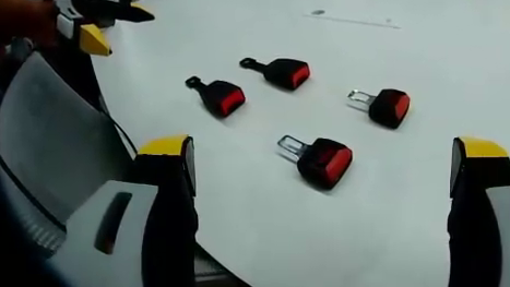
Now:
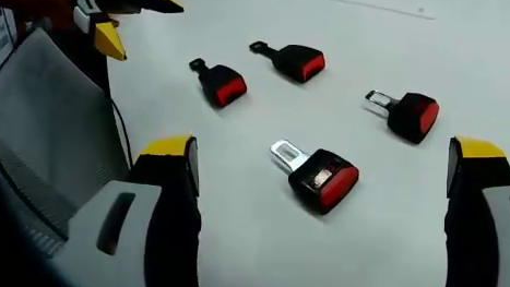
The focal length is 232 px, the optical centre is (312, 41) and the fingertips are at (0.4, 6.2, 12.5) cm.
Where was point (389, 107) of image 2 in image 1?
[368, 102]
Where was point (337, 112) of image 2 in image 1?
[326, 111]
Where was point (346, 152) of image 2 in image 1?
[339, 138]
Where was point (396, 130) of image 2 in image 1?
[377, 119]
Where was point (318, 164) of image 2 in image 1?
[319, 149]
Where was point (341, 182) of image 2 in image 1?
[340, 161]
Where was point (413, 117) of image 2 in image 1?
[389, 108]
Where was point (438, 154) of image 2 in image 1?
[414, 136]
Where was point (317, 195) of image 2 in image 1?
[323, 173]
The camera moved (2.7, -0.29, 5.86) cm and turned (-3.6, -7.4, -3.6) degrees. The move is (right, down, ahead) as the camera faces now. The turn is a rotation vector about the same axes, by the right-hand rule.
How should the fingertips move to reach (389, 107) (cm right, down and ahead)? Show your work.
Same point in image 1: (368, 102)
Lens distortion: small
Corrected for the turn = (368, 102) rotated by (3.6, 7.4, 3.6) degrees = (396, 93)
Parallax in y = 93 - 107 = -14 px
Pixels from centre = 93 - 41 = 52 px
Depth = (focal length * move down - pixels from centre * move ahead) / parallax = (232 * (-0.29) - 52 * 5.86) / (-14) = (-67.28 - 304.72) / (-14) = -372 / (-14) = 26.6 cm
Right of the camera ≈ 9.5 cm
Down from the camera ≈ 8.2 cm
From the fingertips = (right, down, depth) - fingertips = (9.5, 8.2, 26.6) - (0.4, 6.2, 12.5) = (9.1, 2.0, 14.1) cm
Between the fingers? no
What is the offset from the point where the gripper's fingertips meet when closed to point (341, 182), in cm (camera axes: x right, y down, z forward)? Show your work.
Same point in image 1: (340, 161)
Lens distortion: too large to triangulate
Depth by eye ≈ 17.0 cm
Right of the camera ≈ 2.5 cm
Down from the camera ≈ 12.1 cm
From the fingertips = (right, down, depth) - fingertips = (2.5, 12.1, 17.0) - (0.4, 6.2, 12.5) = (2.1, 5.9, 4.5) cm
Between the fingers? no
